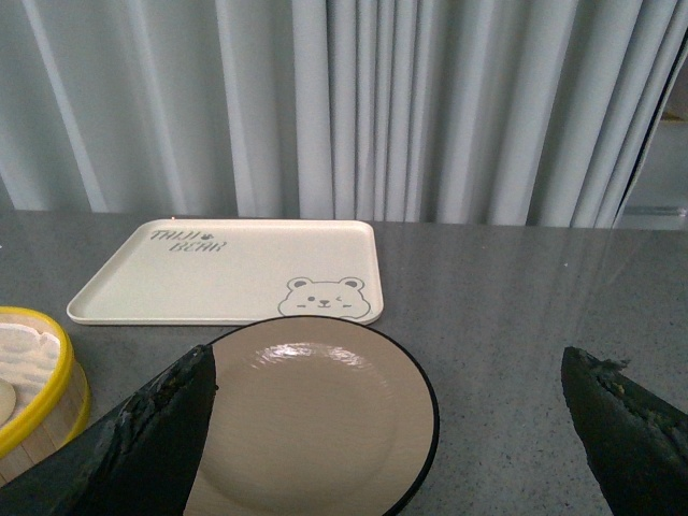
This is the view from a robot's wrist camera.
Prompt: Seen from the camera, which is farther off, the plate at <313, 431> or the tray at <216, 274>?
Response: the tray

Prompt: How far is the point at <333, 323> from where the picture was taken? A rough figure will do.
Response: roughly 42 cm

Prompt: Between the point at <400, 436> and the pale pleated curtain at <430, 108>, which is at greater depth?
Response: the pale pleated curtain at <430, 108>

Prompt: Find the depth of the point at <187, 475>. A rough figure will do.
Response: roughly 9 cm

